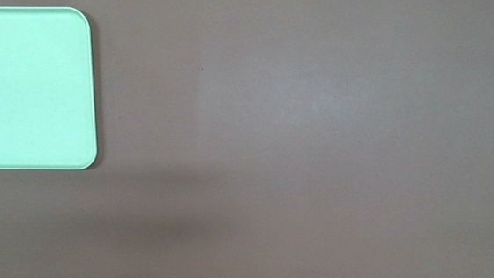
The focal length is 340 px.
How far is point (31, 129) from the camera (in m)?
0.58
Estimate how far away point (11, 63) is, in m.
0.57
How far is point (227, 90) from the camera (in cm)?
56.9
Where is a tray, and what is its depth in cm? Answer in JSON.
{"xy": [23, 101], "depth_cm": 57.8}
